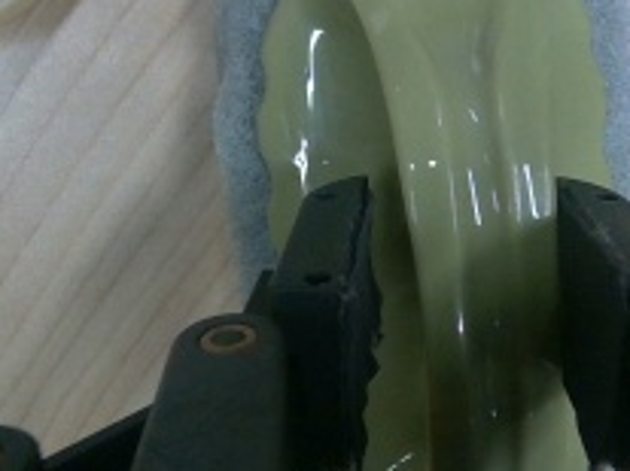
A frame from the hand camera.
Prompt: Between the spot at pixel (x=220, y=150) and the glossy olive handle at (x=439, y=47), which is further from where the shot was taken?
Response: Of the glossy olive handle at (x=439, y=47) and the spot at pixel (x=220, y=150), the camera is farther from the spot at pixel (x=220, y=150).

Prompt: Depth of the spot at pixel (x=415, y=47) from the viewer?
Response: The distance from the camera to the spot at pixel (x=415, y=47) is 83 millimeters.

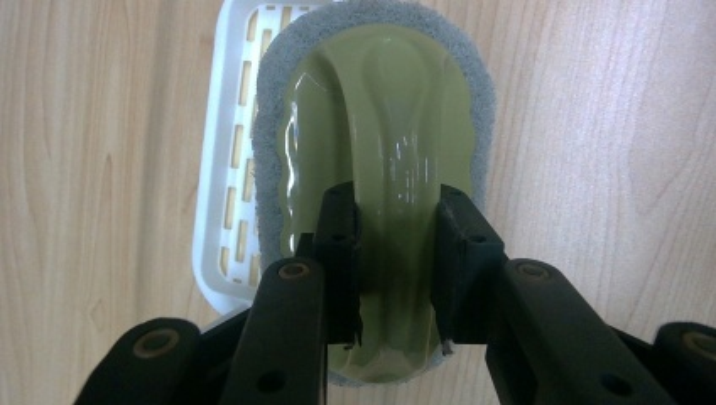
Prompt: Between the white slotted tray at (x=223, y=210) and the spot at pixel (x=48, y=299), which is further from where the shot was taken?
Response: Of the spot at pixel (x=48, y=299) and the white slotted tray at (x=223, y=210), the camera is farther from the spot at pixel (x=48, y=299).

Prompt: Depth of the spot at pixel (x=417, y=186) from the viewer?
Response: The distance from the camera to the spot at pixel (x=417, y=186) is 92 millimeters.

